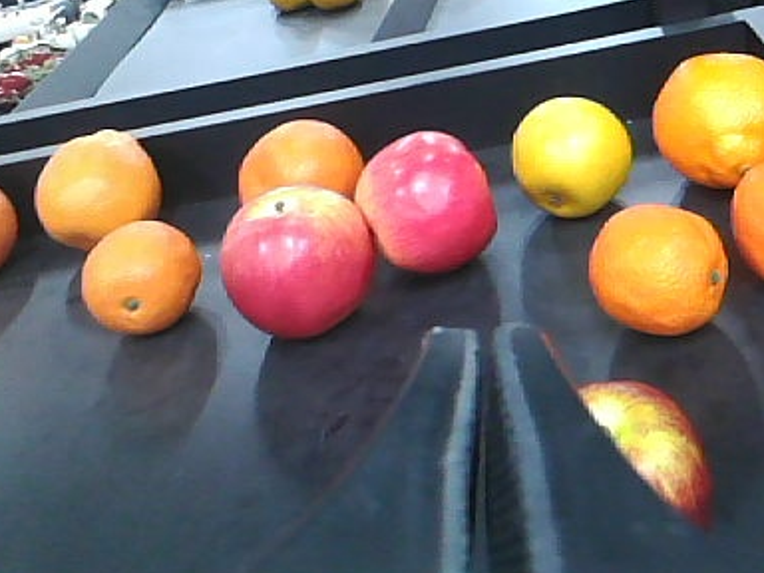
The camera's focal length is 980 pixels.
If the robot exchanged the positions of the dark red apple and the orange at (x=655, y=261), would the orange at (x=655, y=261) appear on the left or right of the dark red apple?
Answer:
left
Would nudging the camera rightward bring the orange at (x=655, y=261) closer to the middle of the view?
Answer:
yes
